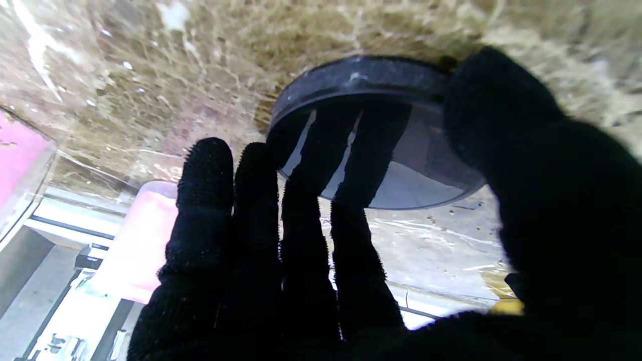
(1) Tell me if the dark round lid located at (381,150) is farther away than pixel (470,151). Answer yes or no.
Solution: yes
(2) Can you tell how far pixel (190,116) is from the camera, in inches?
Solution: Approximately 5.0 inches.
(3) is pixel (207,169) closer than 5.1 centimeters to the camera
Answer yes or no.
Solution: no
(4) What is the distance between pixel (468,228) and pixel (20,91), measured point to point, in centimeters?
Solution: roughly 26.6 centimeters
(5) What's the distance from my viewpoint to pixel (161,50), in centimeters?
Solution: 9.6 centimeters.
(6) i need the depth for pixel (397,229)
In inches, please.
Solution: Approximately 8.2 inches.
